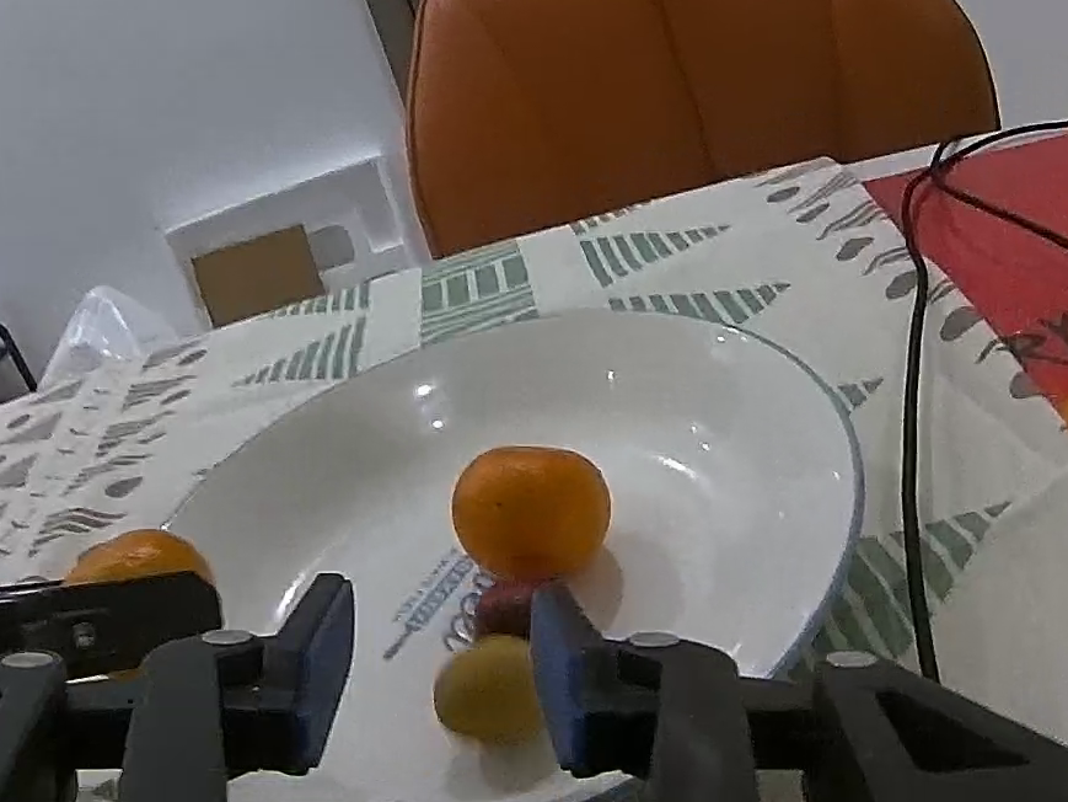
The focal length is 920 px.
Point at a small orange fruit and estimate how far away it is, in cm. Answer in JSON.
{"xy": [532, 508], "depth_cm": 24.1}
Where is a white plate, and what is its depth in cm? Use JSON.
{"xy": [723, 447], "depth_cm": 25.2}
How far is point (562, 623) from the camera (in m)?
0.112
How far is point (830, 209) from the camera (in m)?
0.389
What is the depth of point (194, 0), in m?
1.579
